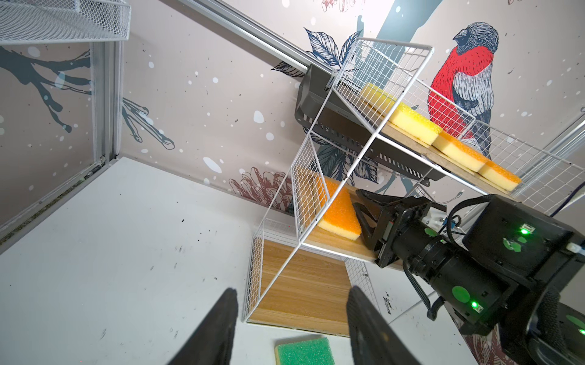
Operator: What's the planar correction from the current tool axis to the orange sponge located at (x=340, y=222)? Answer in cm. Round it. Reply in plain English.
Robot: In the gripper's own frame, pointing the fingers straight at the orange sponge located at (x=340, y=222) calls for a shift of 8 cm to the right and 11 cm down.
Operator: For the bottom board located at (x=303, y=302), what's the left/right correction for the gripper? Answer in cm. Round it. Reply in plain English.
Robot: Roughly 3 cm to the right.
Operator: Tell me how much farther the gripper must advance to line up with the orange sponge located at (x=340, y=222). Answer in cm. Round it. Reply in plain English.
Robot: The orange sponge located at (x=340, y=222) is 20 cm ahead.
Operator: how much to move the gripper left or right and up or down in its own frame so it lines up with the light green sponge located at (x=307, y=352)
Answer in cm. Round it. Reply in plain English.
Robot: The sideways and vertical offset from the gripper's axis to the light green sponge located at (x=307, y=352) is 3 cm to the right and 37 cm down.
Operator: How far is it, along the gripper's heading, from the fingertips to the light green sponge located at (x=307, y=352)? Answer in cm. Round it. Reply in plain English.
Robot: It's 15 cm.
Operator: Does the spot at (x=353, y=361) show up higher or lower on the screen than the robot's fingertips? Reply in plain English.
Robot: The spot at (x=353, y=361) is lower in the image.
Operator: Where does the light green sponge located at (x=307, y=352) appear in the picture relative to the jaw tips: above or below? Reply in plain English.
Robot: The light green sponge located at (x=307, y=352) appears below the jaw tips in the picture.
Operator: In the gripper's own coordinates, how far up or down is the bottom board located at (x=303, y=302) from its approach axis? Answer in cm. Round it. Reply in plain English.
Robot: Move 37 cm down.
